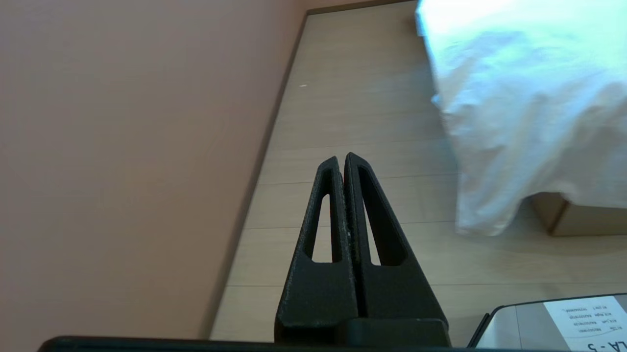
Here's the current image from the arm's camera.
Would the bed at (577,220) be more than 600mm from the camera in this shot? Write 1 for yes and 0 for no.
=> 1
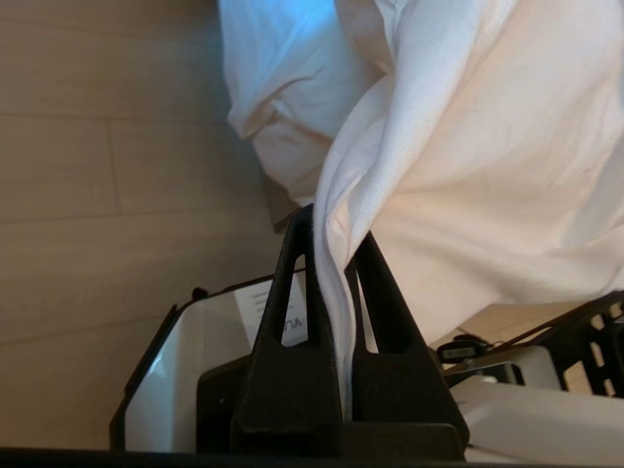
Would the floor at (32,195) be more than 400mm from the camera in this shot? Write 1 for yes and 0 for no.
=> 1
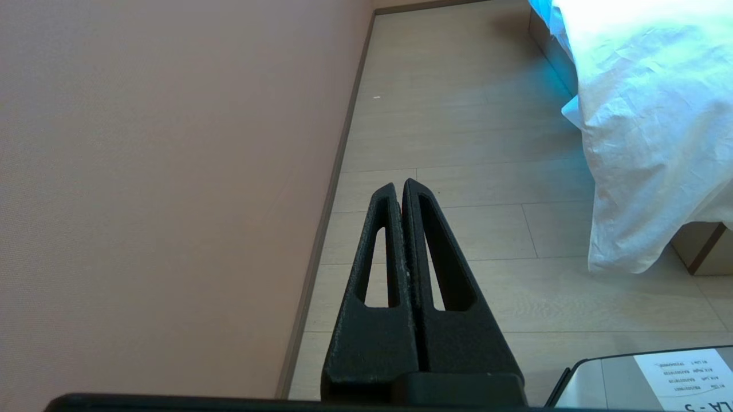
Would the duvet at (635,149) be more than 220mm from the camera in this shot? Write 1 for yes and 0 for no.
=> 1
